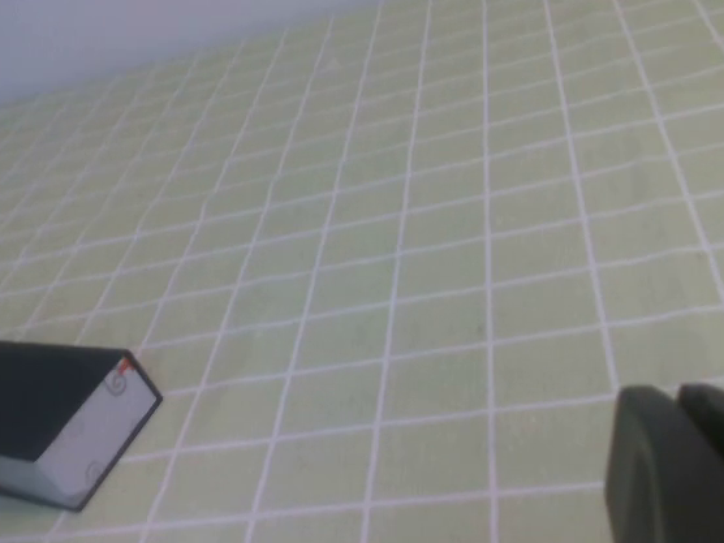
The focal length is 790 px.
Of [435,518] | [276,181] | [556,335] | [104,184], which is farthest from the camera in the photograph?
[104,184]

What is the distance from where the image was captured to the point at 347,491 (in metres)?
0.312

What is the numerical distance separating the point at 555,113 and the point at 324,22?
0.335 metres

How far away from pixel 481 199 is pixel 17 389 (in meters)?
0.257

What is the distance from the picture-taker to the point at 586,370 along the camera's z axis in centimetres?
31.9

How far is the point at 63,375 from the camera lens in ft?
1.235

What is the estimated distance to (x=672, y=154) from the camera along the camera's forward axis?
41.3 cm

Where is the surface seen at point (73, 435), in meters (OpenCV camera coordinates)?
(-0.128, 0.073, 0.352)

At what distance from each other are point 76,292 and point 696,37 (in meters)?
0.425

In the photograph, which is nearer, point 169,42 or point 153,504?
point 153,504

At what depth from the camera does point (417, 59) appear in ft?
2.036

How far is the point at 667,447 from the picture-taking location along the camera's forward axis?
3.47 inches

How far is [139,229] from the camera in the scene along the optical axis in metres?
0.556

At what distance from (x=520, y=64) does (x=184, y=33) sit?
0.369 metres

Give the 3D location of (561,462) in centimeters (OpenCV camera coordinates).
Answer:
(7.4, 7.1, 28.9)

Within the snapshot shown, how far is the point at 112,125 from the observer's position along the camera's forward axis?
740 mm

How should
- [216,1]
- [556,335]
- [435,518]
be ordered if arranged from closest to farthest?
[435,518] → [556,335] → [216,1]

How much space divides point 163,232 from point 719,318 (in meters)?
0.359

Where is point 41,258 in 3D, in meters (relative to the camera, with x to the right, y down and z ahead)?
(-0.230, -0.009, 0.576)

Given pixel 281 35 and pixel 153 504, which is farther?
pixel 281 35

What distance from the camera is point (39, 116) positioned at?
83.7 cm

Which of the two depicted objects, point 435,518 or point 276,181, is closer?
point 435,518

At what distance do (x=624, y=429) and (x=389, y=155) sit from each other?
1.361 ft
